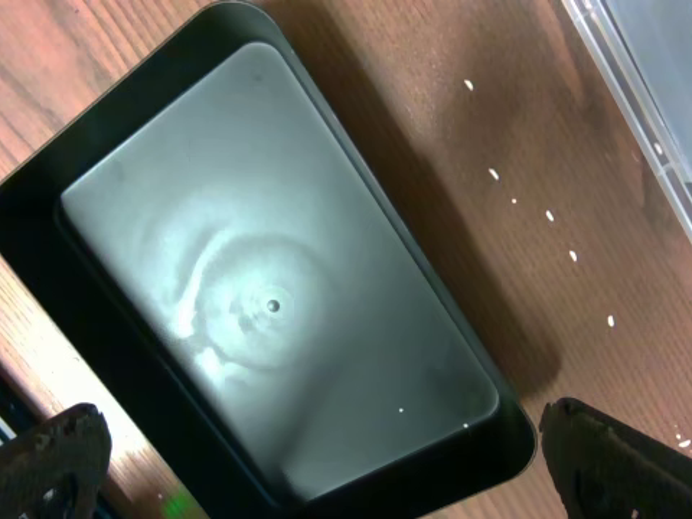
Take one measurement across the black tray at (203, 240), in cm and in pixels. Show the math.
Physical size ≈ 18.6 cm
Edge pixels: (117, 397), (397, 217)
Size in pixels = √((397 - 117)² + (397 - 217)²) = 333 px
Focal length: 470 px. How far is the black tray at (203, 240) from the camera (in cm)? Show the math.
Depth = focal length × physical size / size in pixels = 470 × 18.6 / 333 = 26.3 cm
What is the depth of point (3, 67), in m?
0.263
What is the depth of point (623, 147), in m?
0.231
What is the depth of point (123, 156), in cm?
26.4
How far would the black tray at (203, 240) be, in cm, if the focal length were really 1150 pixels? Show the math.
Depth = focal length × physical size / size in pixels = 1150 × 18.6 / 333 = 64.2 cm
